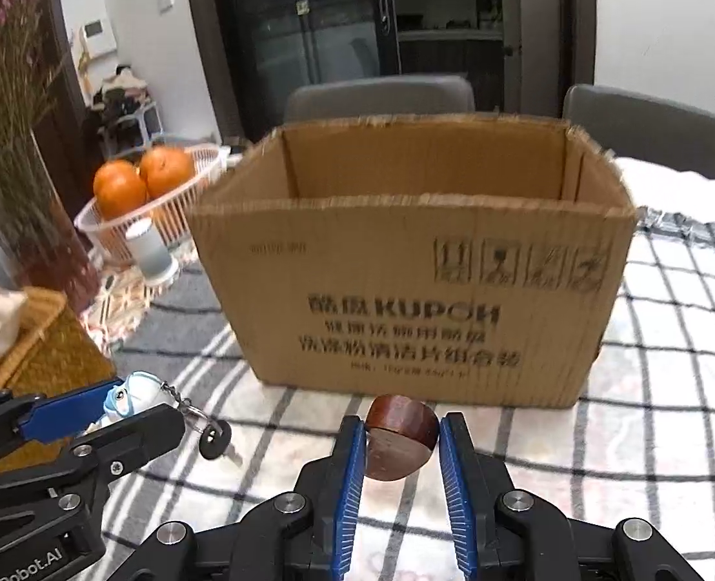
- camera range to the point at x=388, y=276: 192 mm
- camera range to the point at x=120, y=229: 455 mm
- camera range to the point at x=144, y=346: 356 mm
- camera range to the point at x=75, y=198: 1503 mm
